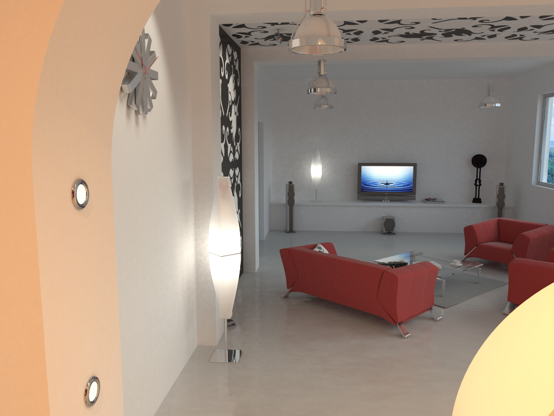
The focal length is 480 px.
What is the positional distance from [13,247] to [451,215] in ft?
35.0

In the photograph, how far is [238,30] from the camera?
612cm

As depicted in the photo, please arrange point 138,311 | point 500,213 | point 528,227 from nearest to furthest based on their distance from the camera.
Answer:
1. point 138,311
2. point 528,227
3. point 500,213

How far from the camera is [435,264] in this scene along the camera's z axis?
6.97 meters

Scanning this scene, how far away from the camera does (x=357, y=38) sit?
6.59 metres

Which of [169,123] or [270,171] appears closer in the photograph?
[169,123]

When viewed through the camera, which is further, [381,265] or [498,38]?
[498,38]

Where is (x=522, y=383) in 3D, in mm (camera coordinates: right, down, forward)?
(744, 530, 1452)

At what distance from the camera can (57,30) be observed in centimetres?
129

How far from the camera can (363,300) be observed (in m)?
5.51

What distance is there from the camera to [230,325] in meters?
5.54

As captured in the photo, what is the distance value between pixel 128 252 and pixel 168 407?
1.45 metres

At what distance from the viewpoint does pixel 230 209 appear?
14.7 feet

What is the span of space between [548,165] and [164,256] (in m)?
8.35

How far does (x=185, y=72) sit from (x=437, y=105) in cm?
823

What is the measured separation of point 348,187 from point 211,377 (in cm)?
798

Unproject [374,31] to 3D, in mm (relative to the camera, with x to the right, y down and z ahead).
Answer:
(1247, -2269, 6162)

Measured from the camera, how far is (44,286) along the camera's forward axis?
4.60 ft

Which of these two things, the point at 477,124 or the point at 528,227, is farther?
the point at 477,124

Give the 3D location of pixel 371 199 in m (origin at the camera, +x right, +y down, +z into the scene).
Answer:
(2.25, -0.21, 11.43)

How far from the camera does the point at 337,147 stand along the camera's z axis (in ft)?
38.0

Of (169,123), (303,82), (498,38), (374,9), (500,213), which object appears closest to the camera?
(169,123)

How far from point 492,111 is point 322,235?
4.92 metres
